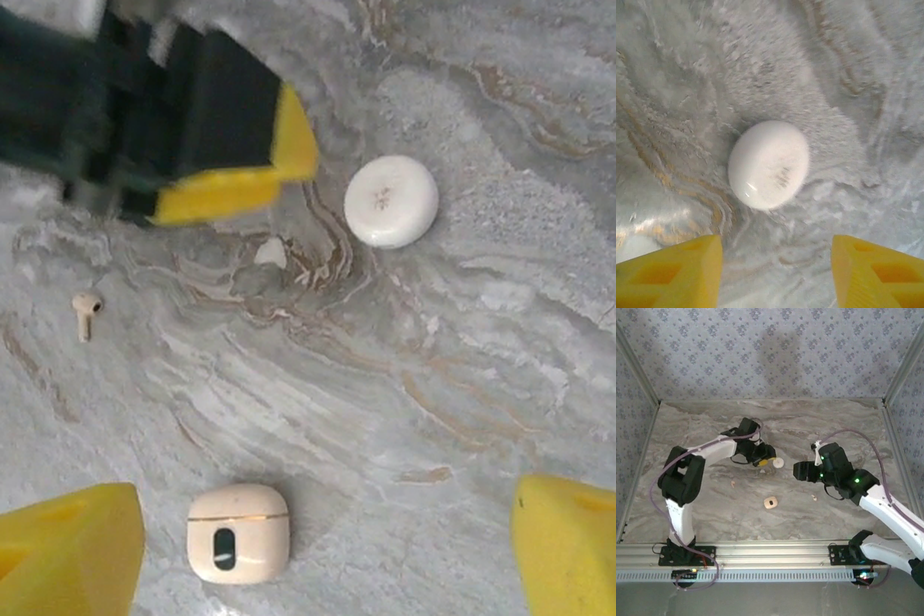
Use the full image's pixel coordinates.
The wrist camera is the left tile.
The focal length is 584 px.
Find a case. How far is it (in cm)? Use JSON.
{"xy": [392, 199], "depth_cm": 29.2}
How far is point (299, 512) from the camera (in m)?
0.29
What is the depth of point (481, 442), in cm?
26.3
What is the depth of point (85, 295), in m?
0.37
